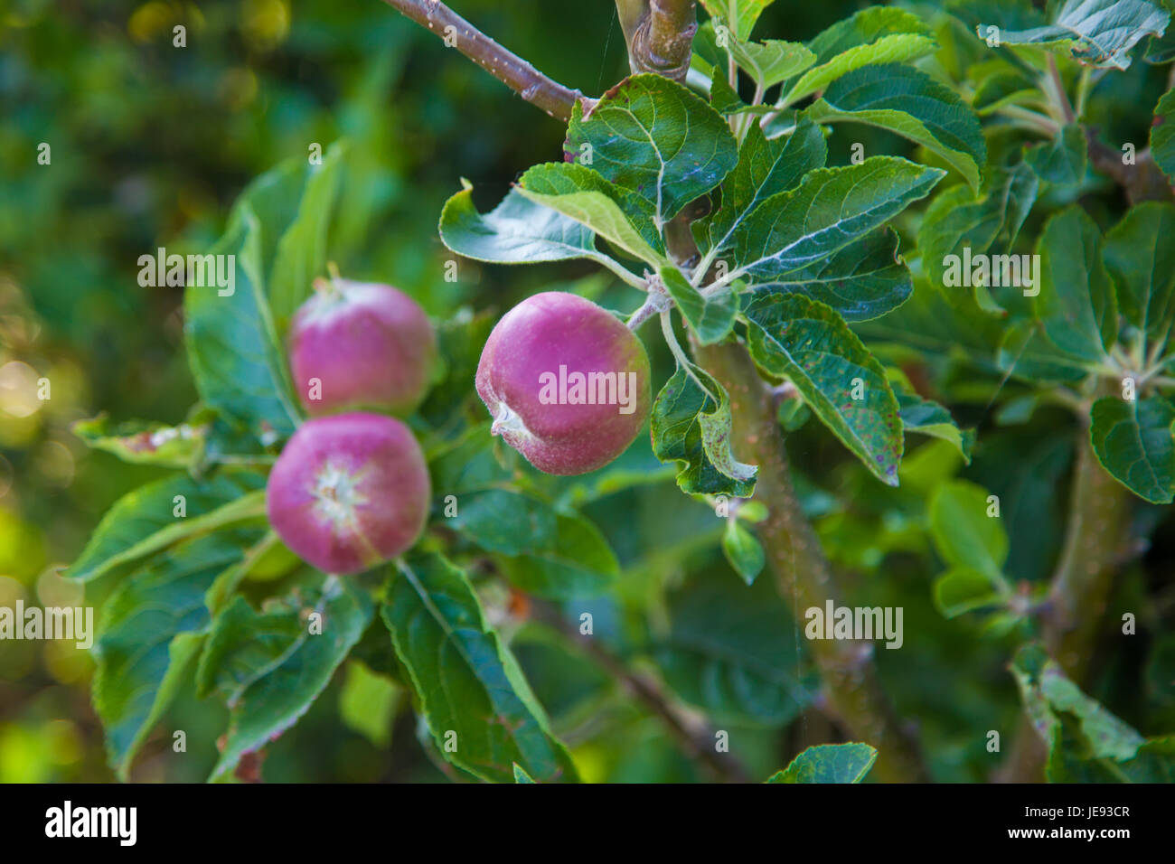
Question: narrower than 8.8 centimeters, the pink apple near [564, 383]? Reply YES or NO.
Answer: YES

